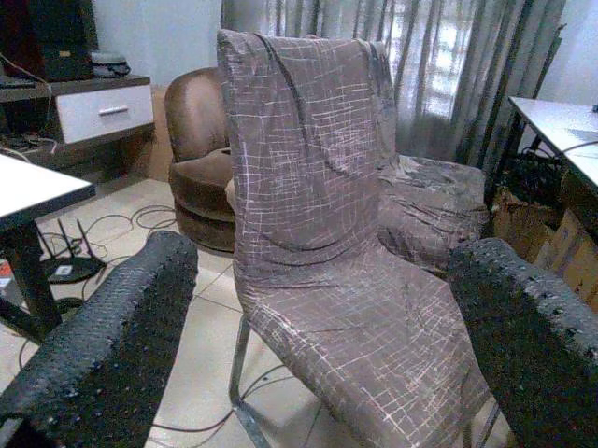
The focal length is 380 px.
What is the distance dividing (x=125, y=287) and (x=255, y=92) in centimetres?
64.3

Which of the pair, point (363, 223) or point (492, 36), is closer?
point (363, 223)

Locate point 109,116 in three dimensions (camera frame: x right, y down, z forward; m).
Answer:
(-0.850, -0.464, 1.709)

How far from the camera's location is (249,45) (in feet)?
2.148

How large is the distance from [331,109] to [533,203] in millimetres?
840

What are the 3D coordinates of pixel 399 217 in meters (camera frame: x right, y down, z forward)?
(0.271, -0.005, 1.020)

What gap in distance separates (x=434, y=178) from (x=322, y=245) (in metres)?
0.684

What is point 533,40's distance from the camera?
146.1 centimetres

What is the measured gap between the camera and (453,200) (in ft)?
3.746

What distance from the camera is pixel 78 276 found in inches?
51.29

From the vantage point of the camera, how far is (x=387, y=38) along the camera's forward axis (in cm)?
168.2

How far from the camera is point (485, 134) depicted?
1648 millimetres

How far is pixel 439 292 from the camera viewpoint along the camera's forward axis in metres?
0.736

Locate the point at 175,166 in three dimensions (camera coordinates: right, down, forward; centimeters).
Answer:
(-47.1, -20.0, 145.3)

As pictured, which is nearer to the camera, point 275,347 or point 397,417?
point 397,417

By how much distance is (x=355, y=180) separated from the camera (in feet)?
2.695

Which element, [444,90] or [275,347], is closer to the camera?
[275,347]

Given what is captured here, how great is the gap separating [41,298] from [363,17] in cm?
165.4

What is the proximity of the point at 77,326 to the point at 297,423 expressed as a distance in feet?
3.148

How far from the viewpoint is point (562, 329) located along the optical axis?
0.209 feet

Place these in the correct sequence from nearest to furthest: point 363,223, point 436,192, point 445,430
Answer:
point 445,430
point 363,223
point 436,192

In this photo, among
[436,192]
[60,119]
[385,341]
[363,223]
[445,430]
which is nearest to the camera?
[445,430]

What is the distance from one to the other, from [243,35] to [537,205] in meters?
1.058
